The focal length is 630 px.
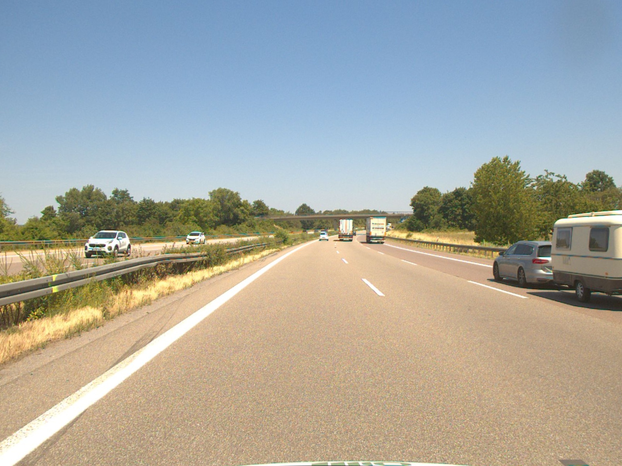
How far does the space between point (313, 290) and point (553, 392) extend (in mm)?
11354

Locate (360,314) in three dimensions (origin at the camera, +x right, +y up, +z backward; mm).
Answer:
(976, -1509, -12198)

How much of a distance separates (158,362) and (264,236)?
165 feet

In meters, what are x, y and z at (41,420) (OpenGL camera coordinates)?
(-2.18, -1.45, -5.16)

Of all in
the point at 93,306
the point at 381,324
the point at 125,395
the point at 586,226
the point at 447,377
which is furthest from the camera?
the point at 586,226

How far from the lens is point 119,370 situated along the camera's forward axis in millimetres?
7055

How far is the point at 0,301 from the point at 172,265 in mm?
11900

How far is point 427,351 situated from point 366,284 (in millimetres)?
10980

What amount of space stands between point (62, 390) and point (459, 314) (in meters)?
8.19

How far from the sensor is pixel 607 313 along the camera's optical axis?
1288 cm

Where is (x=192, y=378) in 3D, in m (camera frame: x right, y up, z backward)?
(-1.27, -1.48, -6.77)

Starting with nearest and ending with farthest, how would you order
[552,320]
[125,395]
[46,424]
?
[46,424]
[125,395]
[552,320]

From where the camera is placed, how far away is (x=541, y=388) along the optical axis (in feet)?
20.8

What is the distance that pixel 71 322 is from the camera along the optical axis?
10.3 m

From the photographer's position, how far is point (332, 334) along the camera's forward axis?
384 inches

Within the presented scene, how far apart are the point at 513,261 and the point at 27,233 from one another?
165 feet

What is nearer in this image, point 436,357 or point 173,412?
point 173,412

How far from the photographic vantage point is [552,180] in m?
66.3

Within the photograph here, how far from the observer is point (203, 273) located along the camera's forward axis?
71.8 ft

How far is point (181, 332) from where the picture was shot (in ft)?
32.0

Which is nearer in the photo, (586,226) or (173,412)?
(173,412)

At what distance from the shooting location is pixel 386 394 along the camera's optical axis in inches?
237
